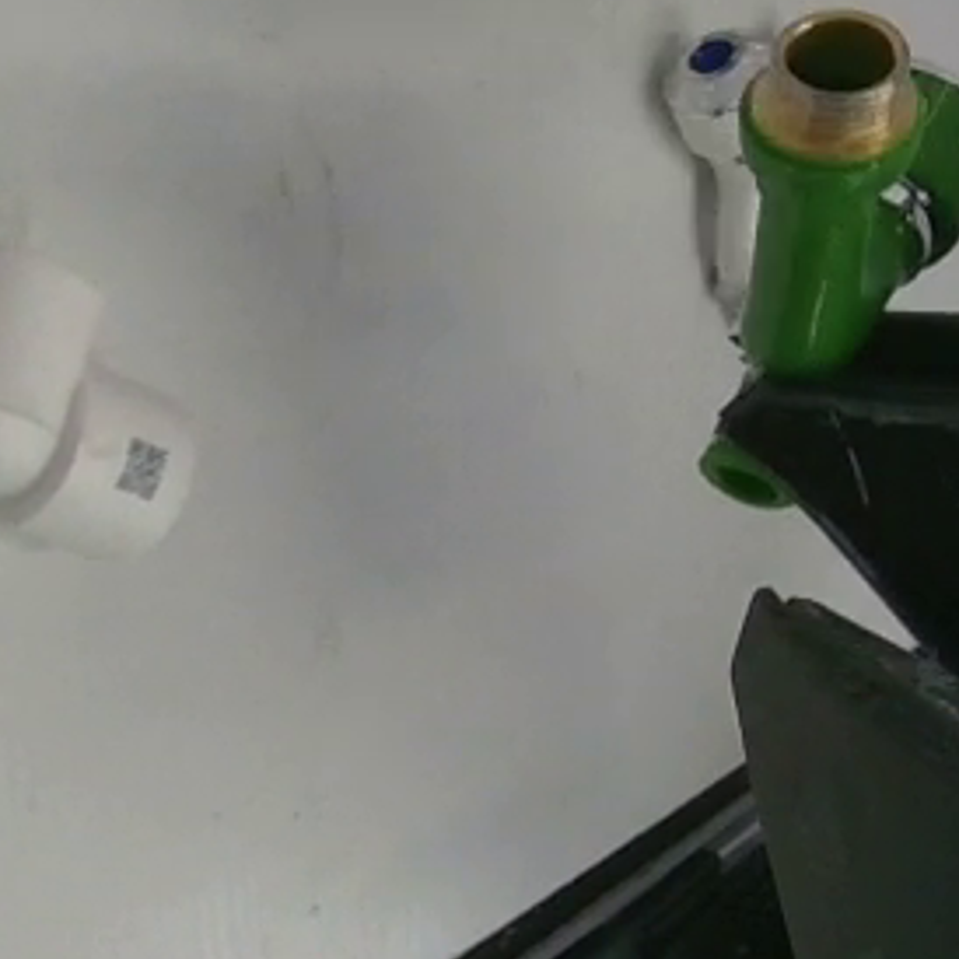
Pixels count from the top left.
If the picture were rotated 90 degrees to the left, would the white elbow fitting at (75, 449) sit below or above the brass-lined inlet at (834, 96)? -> Below
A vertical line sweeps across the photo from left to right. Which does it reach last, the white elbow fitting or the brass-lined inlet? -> The brass-lined inlet
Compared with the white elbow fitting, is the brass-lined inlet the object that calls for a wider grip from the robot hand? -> No
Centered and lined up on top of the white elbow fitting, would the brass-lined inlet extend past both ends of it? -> No
